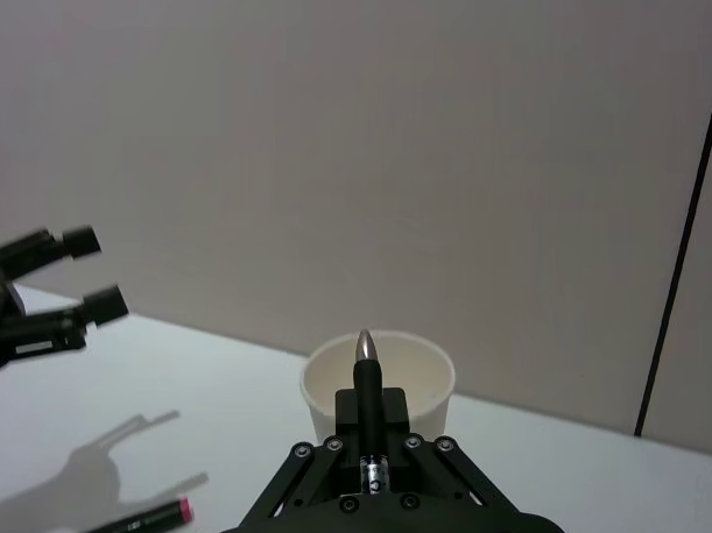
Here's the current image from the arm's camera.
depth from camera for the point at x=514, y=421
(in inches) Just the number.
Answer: 15
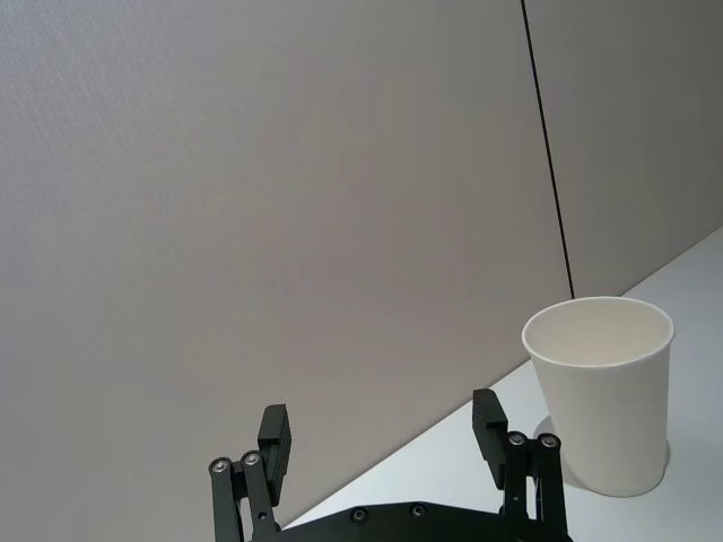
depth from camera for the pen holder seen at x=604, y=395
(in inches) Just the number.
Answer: 10
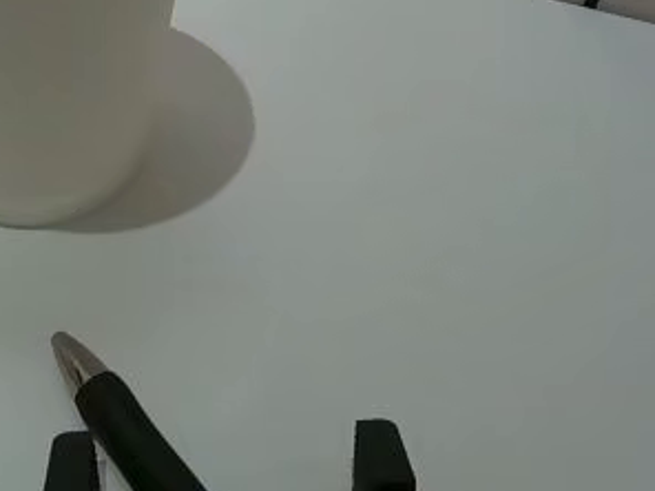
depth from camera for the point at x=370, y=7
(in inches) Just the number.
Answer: 12
